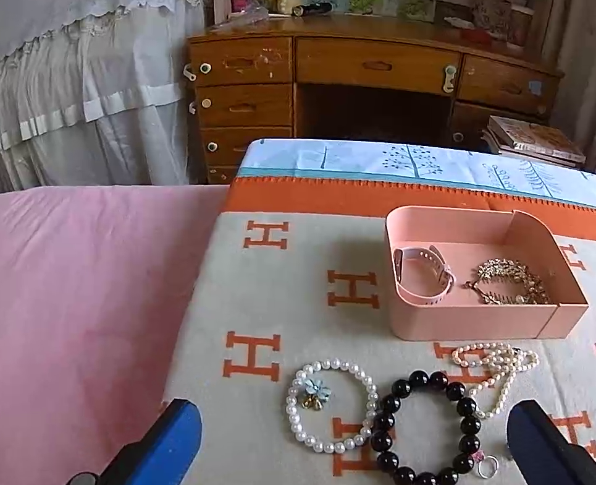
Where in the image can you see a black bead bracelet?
[427,430]

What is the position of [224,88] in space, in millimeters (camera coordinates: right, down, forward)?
(-250, -506, 1165)

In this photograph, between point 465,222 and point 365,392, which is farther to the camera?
point 465,222

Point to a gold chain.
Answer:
[513, 281]

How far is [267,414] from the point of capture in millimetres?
259

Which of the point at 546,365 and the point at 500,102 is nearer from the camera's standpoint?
the point at 546,365

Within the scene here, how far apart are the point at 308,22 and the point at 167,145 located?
638mm

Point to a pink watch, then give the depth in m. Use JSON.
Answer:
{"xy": [423, 275], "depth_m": 0.350}

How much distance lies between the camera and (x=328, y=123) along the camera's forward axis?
4.838 ft

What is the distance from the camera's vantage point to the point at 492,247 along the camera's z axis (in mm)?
379

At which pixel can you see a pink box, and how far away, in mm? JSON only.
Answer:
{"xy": [482, 321], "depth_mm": 277}

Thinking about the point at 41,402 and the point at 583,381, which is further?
the point at 41,402

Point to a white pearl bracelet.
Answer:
(331, 405)

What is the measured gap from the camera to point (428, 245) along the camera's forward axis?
0.384m

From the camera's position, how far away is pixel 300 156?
53.8 centimetres

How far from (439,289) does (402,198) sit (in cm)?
15.1

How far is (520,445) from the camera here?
0.268 feet

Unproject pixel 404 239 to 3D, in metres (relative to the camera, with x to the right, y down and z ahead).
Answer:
(0.110, -0.004, 0.386)

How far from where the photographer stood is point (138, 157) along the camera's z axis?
1264mm

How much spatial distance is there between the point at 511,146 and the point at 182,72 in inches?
42.31

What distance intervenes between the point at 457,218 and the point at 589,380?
8.22 inches

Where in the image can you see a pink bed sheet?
(13, 343)

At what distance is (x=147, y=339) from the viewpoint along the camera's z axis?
469mm
